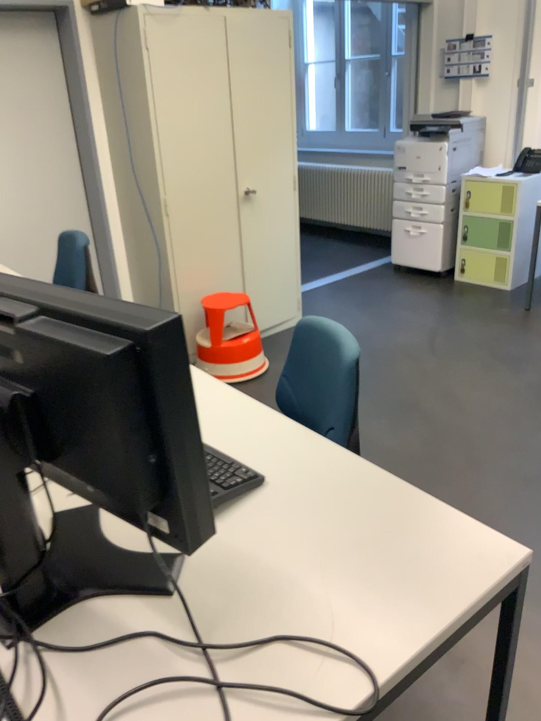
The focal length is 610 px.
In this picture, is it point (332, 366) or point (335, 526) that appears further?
point (332, 366)

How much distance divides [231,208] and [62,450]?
282 cm

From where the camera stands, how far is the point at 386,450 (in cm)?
267

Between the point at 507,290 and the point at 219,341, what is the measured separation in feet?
7.75

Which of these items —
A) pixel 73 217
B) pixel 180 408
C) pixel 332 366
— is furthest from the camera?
pixel 73 217

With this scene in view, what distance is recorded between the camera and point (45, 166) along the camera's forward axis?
137 inches

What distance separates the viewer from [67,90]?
3.39 meters

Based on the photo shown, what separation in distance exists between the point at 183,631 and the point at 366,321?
10.9ft

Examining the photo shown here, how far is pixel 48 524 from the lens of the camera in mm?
1205

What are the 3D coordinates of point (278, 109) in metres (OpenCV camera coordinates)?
(0.06, -1.44, 3.60)

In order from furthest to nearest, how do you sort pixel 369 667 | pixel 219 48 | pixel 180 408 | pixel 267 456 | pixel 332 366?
pixel 219 48 → pixel 332 366 → pixel 267 456 → pixel 369 667 → pixel 180 408

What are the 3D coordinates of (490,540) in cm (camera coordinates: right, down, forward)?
(40, 34, 110)

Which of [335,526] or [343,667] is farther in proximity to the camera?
[335,526]

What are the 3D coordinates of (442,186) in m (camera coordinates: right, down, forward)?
(1.32, -1.28, 4.64)

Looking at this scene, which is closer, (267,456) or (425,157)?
(267,456)

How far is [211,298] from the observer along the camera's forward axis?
3.39m

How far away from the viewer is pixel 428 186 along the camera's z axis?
471cm

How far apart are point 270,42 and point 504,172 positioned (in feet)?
6.73

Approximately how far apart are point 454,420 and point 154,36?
235 cm

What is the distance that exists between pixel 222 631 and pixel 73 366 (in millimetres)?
474

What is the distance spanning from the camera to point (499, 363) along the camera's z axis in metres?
3.44

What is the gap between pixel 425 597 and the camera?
0.98m

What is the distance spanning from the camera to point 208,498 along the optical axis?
92 centimetres
